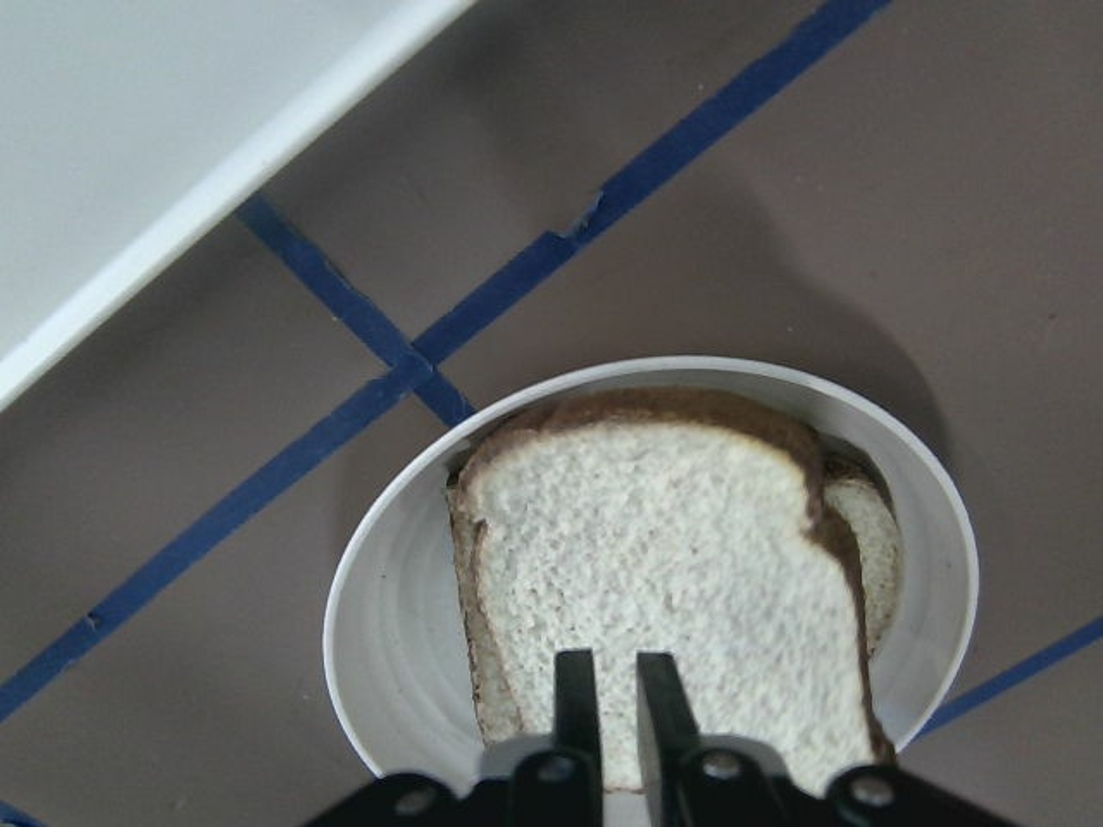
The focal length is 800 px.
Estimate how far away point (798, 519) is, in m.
0.205
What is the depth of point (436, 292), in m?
0.213
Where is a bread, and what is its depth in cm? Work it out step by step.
Location: (629, 521)
Edge pixels: (466, 627), (856, 571)
Apparent span = sqrt((856 - 466)^2 + (627 - 571)^2) = 394 px
Real span: about 11.0 cm
Depth = focal length * real span / apparent span = 800 * 11.0 / 394 = 22.3 cm
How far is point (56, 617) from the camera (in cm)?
25.5
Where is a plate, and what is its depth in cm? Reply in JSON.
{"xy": [397, 646], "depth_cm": 25.1}
